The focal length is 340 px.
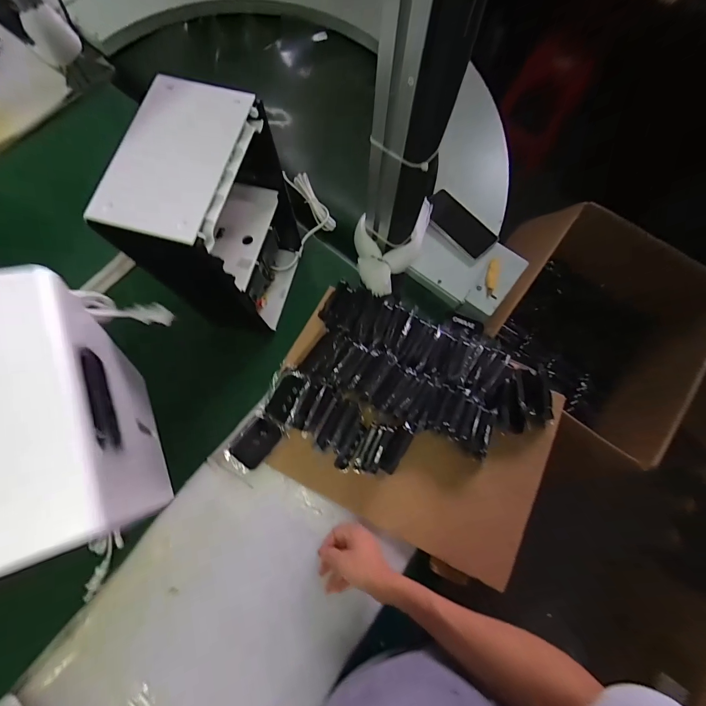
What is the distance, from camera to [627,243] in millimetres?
812

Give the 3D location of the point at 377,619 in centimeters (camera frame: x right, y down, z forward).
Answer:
(4.1, 44.8, 57.7)

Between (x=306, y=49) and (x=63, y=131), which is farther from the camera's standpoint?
(x=306, y=49)

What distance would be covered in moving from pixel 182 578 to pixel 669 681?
139.7 centimetres

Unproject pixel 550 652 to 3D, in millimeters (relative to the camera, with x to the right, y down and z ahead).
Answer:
(206, 313, 359)

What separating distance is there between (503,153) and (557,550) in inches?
49.06

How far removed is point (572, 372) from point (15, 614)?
4.348 ft

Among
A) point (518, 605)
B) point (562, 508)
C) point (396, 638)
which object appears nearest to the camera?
point (396, 638)

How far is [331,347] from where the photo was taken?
1.980ft

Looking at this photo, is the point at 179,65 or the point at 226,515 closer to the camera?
the point at 226,515

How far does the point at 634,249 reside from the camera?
2.578 ft

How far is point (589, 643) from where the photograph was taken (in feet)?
3.728

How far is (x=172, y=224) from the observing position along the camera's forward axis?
1.171 ft

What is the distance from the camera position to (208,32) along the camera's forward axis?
917mm

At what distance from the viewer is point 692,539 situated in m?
0.984

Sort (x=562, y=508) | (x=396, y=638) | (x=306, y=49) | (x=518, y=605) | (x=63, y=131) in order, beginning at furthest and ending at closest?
(x=518, y=605) → (x=562, y=508) → (x=306, y=49) → (x=63, y=131) → (x=396, y=638)

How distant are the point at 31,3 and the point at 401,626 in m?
1.355

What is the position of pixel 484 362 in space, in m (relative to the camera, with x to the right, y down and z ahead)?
(0.229, 0.016, 0.597)

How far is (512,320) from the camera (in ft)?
3.341

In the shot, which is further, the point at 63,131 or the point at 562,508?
the point at 562,508

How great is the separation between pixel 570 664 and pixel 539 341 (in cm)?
80.8

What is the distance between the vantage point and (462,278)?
0.682 metres

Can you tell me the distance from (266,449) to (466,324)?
448mm
